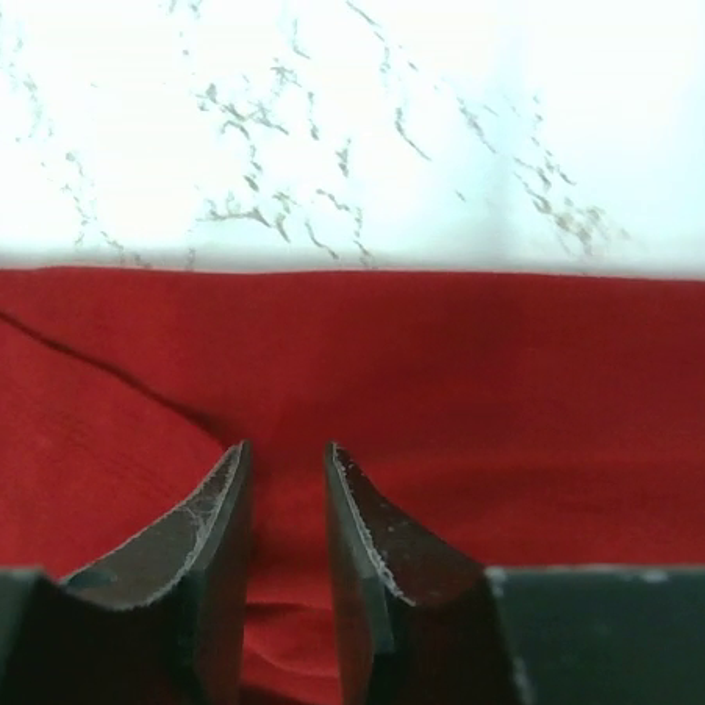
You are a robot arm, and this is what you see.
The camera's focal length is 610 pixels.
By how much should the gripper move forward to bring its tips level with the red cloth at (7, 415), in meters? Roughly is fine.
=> 0.04
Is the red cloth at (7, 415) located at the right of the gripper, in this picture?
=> no
